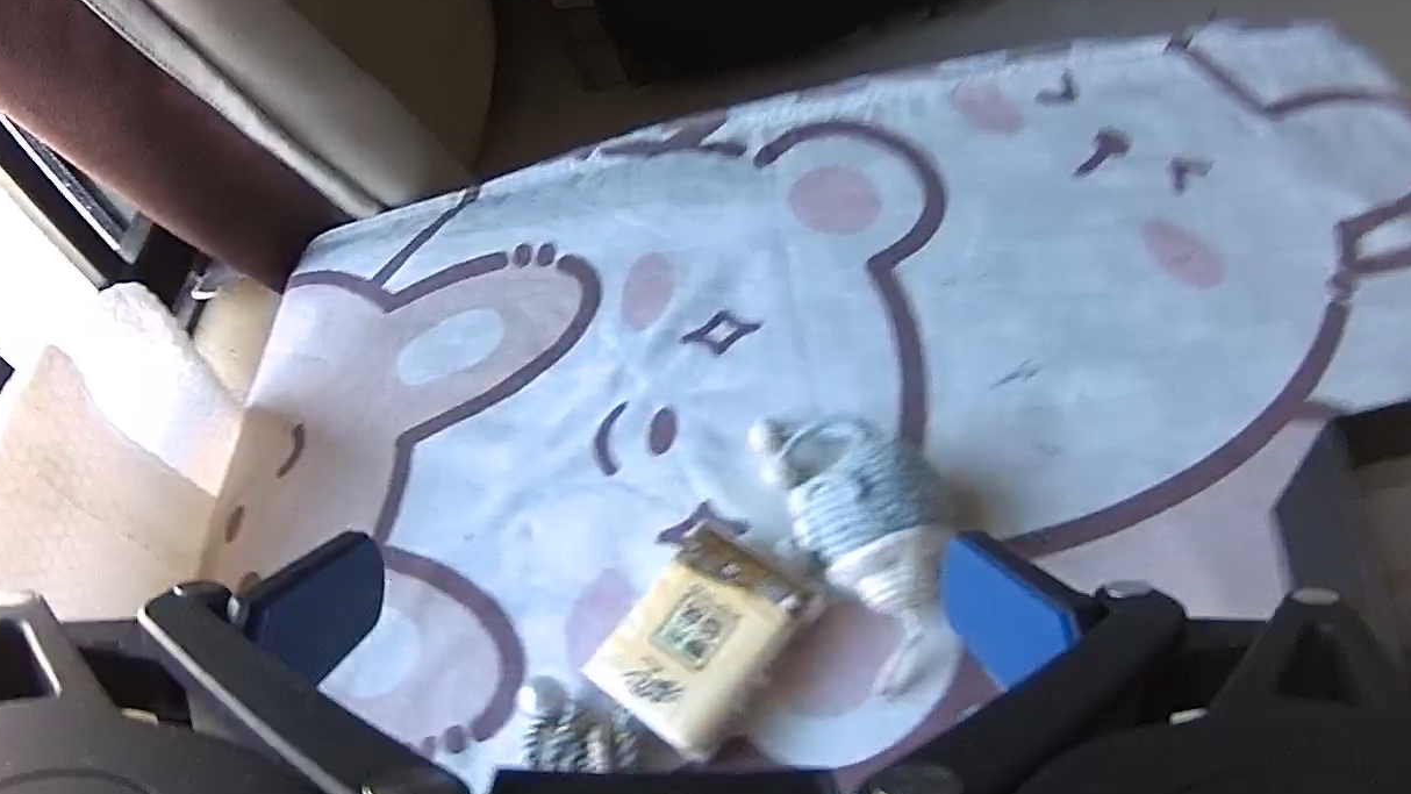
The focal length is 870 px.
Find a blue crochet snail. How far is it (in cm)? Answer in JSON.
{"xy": [868, 502], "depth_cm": 28.1}
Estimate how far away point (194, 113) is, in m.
0.430
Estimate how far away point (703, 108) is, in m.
0.772
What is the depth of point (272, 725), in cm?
6.0
